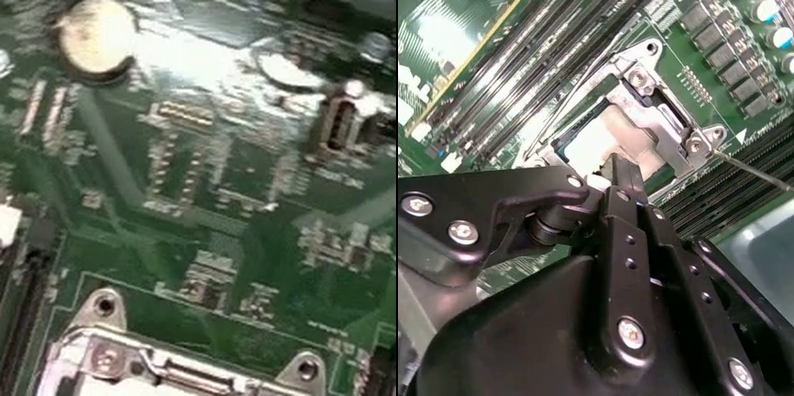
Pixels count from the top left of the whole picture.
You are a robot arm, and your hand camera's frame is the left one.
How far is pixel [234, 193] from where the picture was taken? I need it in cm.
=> Close to 19.0 centimeters.
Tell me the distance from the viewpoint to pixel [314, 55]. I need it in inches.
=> Somewhere near 7.7 inches.
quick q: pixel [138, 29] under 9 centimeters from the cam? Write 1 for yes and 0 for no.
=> 0
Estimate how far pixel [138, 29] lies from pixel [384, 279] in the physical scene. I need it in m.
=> It comes to 0.093 meters.
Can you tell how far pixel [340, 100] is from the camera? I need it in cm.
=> Looks like 18.2 centimeters.
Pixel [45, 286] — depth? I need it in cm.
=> Roughly 17.8 centimeters.
